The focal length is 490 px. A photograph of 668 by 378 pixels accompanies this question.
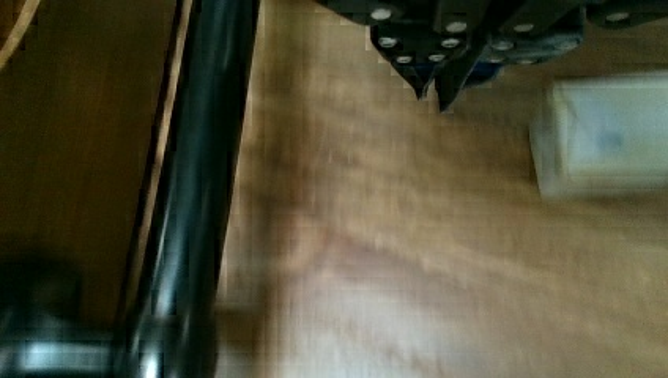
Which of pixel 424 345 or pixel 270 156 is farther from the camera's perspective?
pixel 270 156

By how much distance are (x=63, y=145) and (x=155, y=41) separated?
74 millimetres

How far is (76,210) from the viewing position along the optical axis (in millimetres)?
174

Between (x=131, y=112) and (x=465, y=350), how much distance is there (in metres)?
0.165

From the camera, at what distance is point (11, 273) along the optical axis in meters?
0.139

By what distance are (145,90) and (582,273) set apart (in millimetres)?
195

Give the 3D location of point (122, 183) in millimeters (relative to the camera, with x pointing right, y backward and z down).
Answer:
(-90, -200, 0)

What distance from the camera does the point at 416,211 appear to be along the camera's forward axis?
0.666ft

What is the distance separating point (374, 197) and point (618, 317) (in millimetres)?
103

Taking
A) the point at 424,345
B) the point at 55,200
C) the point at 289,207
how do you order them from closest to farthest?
1. the point at 55,200
2. the point at 424,345
3. the point at 289,207

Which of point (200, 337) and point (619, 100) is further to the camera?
point (619, 100)

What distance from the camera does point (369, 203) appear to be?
206 mm

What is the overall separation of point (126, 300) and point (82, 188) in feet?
0.183

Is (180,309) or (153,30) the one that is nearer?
(180,309)

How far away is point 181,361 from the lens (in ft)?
0.429

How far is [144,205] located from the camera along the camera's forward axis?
0.216 metres

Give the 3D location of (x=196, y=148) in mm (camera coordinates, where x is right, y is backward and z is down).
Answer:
(-44, -148, -11)

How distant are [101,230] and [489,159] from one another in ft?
0.518

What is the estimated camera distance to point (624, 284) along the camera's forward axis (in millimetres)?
185

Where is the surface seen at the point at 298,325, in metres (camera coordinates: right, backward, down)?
(-0.017, -0.197, 0.057)

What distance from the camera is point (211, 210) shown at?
0.475 feet

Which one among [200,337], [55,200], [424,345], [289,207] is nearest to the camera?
[200,337]

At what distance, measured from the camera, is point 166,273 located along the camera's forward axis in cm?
13.8
